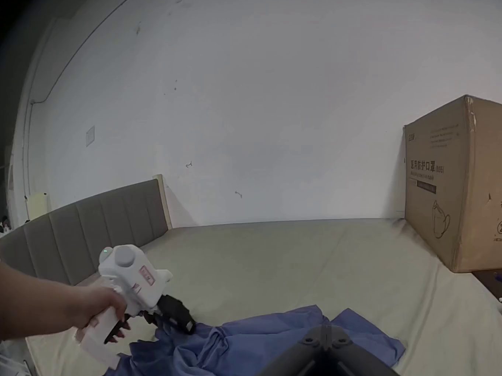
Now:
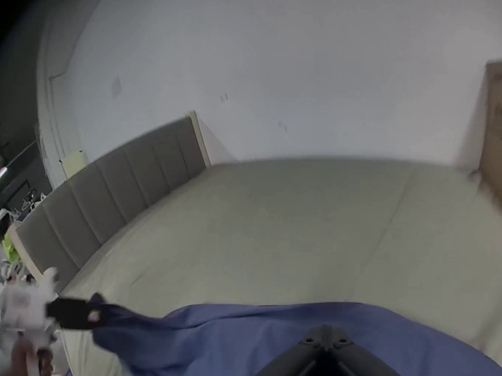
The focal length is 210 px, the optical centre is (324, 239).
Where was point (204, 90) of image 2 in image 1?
[172, 156]
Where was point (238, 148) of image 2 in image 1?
[199, 213]
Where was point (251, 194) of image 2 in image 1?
[216, 249]
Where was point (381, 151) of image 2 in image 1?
[321, 212]
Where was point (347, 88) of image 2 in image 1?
[292, 161]
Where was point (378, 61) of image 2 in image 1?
[316, 138]
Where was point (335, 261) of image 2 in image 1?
[289, 286]
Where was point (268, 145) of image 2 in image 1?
[226, 211]
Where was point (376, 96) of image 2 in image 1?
[315, 167]
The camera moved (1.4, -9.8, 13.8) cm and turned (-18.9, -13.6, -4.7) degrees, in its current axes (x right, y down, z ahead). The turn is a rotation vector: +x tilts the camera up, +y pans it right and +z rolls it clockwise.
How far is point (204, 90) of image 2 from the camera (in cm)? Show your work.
Match in image 1: (172, 156)
Lens distortion: too large to triangulate
Estimated depth ≈ 85.6 cm
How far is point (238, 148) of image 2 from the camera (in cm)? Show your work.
Match in image 1: (199, 213)
Lens distortion: too large to triangulate
Estimated depth ≈ 104.9 cm
